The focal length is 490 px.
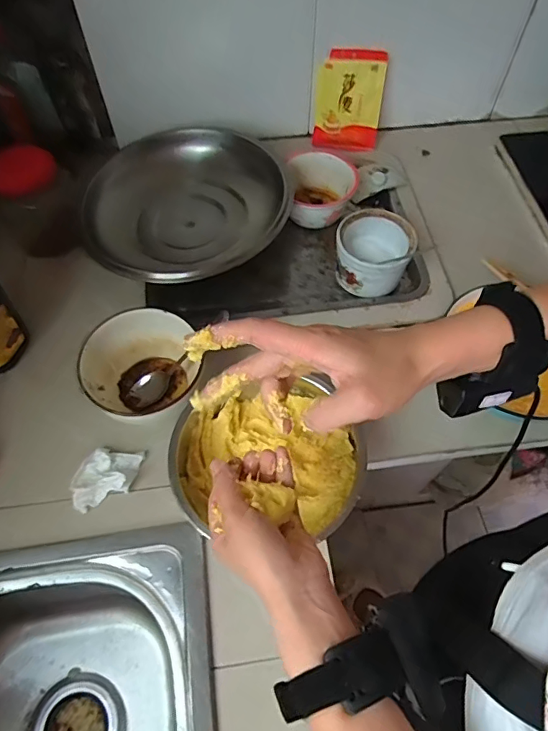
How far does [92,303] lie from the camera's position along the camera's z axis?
0.674 m

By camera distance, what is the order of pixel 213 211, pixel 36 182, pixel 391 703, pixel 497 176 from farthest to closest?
pixel 497 176 → pixel 213 211 → pixel 36 182 → pixel 391 703

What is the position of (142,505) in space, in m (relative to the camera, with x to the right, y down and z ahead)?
(-0.145, 0.154, 0.543)

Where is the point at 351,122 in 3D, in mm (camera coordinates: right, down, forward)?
(131, -411, 834)

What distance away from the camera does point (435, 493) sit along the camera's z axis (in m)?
1.261

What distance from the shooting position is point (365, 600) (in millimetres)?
1149

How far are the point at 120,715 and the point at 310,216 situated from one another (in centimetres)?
69.7

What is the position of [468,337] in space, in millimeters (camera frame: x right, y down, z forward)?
(122, -18, 308)

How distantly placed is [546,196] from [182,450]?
0.708 metres

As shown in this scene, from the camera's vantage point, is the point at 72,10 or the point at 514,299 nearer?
the point at 514,299

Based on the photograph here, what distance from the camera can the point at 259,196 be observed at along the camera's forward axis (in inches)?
28.17

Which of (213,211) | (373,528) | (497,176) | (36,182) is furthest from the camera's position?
(373,528)

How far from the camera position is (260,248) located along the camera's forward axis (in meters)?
0.643

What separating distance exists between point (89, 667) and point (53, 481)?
24.6cm

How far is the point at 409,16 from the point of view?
78.6 cm

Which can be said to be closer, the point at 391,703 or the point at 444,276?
the point at 391,703

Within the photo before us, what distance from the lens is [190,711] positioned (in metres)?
0.456

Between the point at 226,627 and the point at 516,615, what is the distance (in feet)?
0.913

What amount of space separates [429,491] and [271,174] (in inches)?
35.63

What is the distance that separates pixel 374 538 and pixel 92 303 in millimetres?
905

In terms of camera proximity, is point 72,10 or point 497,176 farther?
point 497,176

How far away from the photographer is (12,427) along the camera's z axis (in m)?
0.602

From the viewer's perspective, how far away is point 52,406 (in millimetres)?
611
